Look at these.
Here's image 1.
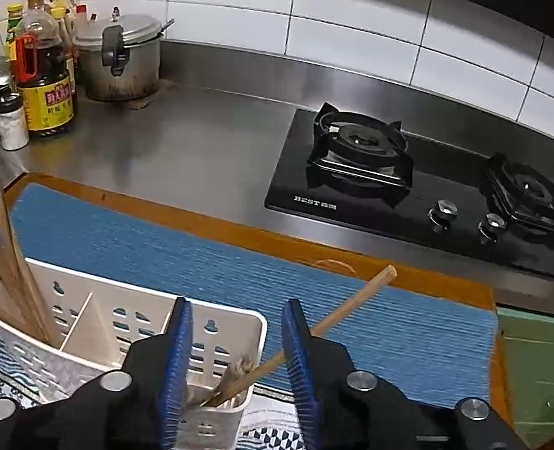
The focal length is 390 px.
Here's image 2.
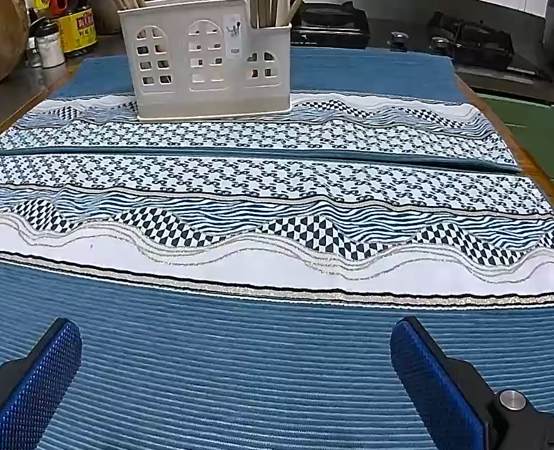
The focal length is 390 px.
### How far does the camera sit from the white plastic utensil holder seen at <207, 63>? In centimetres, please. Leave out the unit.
40

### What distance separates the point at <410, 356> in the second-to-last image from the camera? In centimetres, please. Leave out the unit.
39

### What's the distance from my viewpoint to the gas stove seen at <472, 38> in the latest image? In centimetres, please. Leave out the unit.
87

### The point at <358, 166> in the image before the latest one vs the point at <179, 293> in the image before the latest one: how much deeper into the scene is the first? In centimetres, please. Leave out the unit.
30

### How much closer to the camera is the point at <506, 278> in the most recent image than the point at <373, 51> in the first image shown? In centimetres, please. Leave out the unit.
61

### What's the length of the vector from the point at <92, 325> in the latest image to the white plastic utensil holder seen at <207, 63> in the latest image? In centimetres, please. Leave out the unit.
31

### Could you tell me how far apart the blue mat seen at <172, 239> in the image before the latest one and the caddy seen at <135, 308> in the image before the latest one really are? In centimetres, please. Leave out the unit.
22

